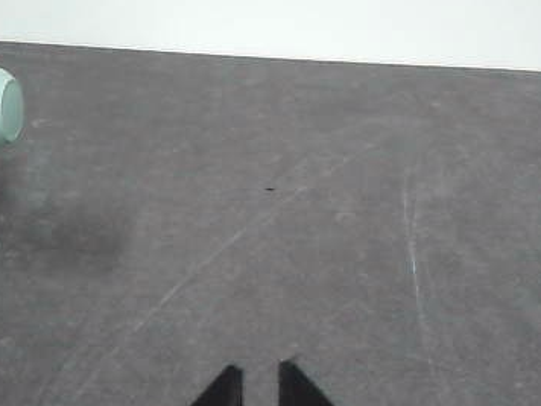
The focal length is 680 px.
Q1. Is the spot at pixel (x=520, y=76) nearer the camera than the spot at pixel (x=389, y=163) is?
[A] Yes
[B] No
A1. [B]

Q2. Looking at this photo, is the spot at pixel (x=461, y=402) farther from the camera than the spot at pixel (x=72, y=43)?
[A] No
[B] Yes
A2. [A]

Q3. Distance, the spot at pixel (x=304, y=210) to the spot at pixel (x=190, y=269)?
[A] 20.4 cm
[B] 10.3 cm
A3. [B]

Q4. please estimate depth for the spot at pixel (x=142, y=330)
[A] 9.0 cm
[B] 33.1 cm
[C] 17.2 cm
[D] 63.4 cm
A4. [B]

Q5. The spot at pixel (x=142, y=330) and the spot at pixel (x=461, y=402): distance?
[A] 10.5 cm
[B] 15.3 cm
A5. [B]

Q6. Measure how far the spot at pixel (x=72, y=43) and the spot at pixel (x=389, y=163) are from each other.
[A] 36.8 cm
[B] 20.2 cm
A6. [A]

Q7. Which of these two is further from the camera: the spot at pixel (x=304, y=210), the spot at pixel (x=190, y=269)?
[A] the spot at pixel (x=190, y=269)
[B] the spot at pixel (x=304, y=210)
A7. [B]

